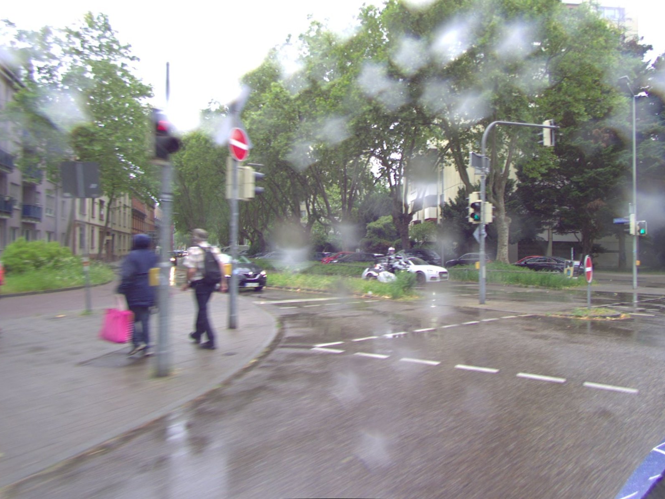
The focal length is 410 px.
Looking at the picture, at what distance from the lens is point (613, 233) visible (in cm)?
3803

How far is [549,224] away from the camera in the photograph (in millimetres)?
43505

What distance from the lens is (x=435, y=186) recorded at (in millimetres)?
49977

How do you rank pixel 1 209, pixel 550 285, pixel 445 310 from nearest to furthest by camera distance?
pixel 445 310 → pixel 550 285 → pixel 1 209

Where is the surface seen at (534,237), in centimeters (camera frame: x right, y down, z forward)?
(1928, -114, 3919)

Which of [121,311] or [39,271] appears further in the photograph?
[39,271]

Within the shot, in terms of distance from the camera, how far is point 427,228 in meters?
46.7

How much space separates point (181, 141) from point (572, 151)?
110 ft

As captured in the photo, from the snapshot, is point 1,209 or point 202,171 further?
point 202,171

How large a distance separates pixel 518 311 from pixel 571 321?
155 centimetres

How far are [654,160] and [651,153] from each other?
3.90 feet

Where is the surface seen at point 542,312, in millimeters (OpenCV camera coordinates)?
(5048, 1448, 9905)

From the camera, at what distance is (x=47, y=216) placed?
110 feet

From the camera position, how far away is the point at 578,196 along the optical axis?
30.7m

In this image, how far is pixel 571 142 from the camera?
30965 millimetres

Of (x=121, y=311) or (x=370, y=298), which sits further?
(x=370, y=298)

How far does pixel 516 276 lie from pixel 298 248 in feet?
64.6

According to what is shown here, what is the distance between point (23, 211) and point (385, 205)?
4767 cm

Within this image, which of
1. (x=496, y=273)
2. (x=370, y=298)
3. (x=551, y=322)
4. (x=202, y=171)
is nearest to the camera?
(x=551, y=322)

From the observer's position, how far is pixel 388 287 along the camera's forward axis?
13429 mm

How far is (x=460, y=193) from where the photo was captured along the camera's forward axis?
40642mm

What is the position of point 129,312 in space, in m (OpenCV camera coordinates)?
(-2.71, 0.80, 5.54)

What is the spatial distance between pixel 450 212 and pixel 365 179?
945 centimetres
